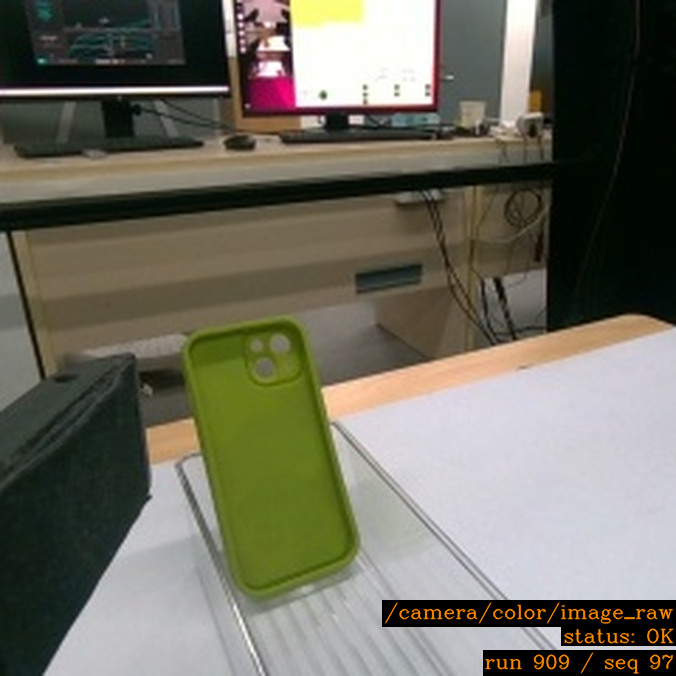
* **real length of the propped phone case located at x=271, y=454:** 15.6 cm.
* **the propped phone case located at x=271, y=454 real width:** 7.7 cm.
